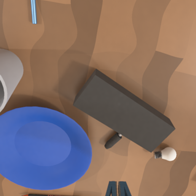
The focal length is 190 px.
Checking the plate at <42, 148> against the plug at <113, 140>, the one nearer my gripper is the plug.
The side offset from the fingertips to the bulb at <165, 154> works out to 9.0 centimeters to the right.
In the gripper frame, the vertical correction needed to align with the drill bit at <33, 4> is 10.1 centimeters up.
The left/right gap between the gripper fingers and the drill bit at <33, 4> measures 9.4 centimeters to the left.
